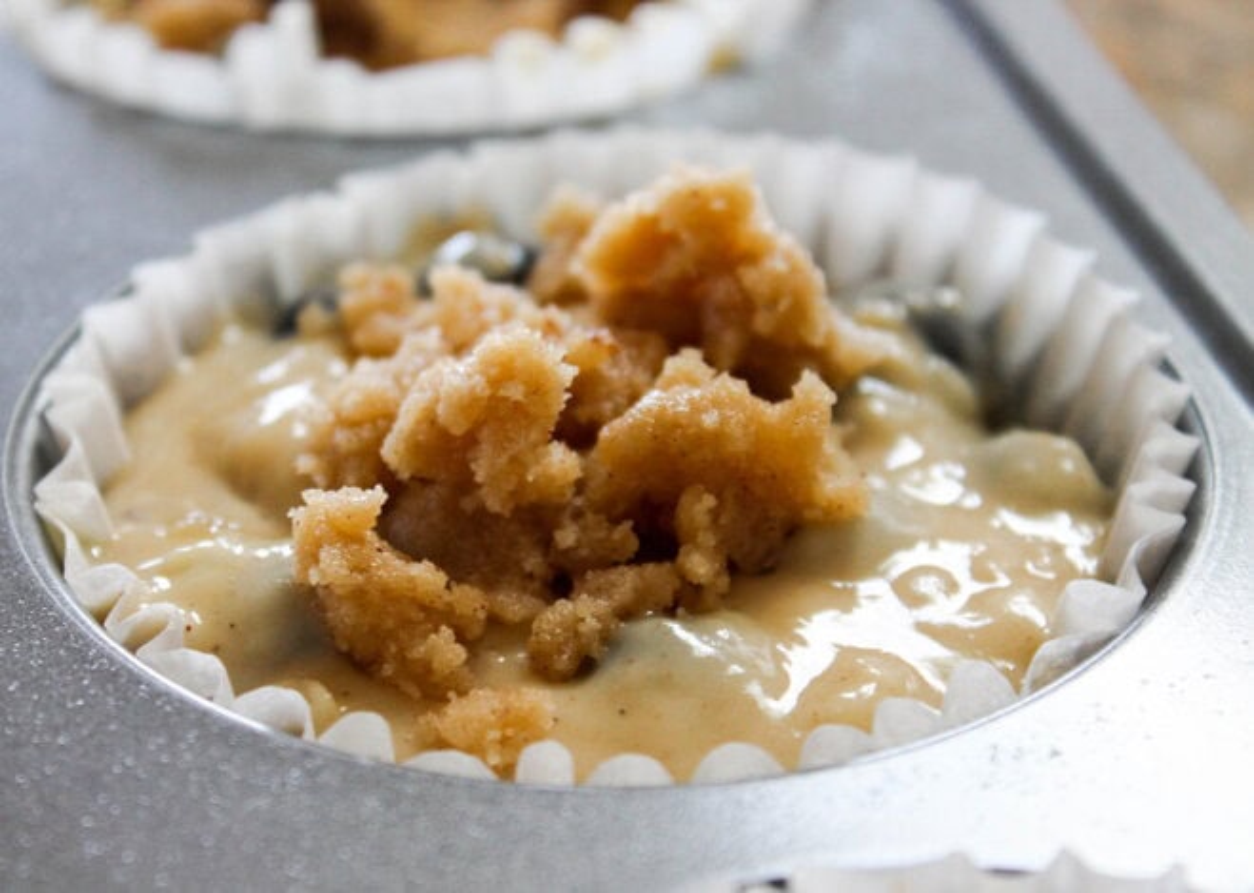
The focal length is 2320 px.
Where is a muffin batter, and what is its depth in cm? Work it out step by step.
Location: (621, 545)
Opposite edges: (111, 492), (1108, 507)
Span in pixels = sqrt((1108 - 111)^2 + (507 - 492)^2) = 997 px
Real span: about 6.0 cm
Distance from the camera = focal length * real span / span in pixels = 2320 * 6.0 / 997 = 14.0 cm
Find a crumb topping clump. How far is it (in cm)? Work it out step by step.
Location: (573, 444)
Opposite edges: (328, 621), (813, 267)
Span in pixels = sqrt((813 - 328)^2 + (621 - 267)^2) = 600 px
Real span: about 3.6 cm
Distance from the camera = focal length * real span / span in pixels = 2320 * 3.6 / 600 = 13.9 cm
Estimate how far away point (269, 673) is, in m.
0.134
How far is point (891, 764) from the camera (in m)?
0.122
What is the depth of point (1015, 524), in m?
0.146
